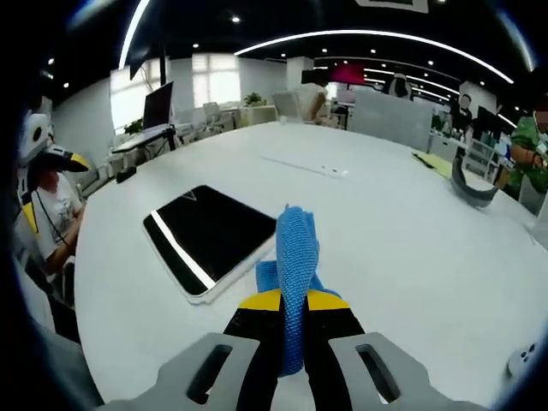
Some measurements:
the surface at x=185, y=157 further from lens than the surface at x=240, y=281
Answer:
Yes
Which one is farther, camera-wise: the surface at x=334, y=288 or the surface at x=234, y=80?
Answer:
The surface at x=234, y=80
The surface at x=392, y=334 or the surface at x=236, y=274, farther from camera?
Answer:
The surface at x=236, y=274
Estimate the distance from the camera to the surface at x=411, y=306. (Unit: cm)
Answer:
14.0 centimeters
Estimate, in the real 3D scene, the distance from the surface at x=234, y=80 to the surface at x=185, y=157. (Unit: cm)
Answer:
538.5 centimeters
